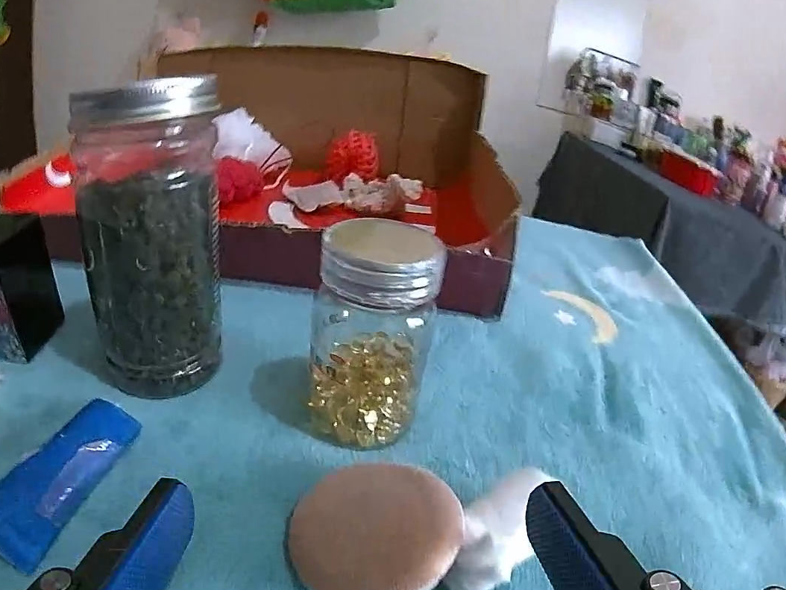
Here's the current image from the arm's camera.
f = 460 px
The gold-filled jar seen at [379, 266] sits 13.3 cm from the camera.
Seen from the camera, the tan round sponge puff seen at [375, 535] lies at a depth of 12.3 cm.
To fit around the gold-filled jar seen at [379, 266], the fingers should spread 4.2 cm.
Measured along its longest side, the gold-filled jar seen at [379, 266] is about 8.5 cm.
